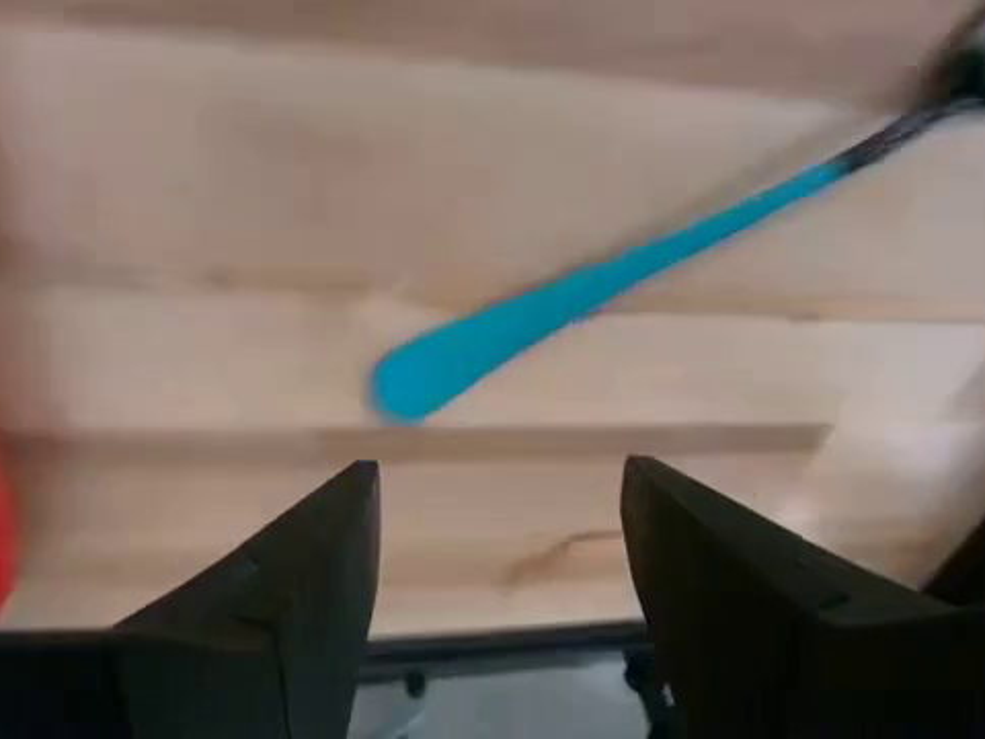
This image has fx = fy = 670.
The gripper-frame vertical offset from the gripper line to the blue-handled fork at 589,298 comes out to 0.016 m up.
The blue-handled fork at 589,298 lies to the gripper's right.
The distance from the camera to the blue-handled fork at 589,298 comes out to 0.157 m.
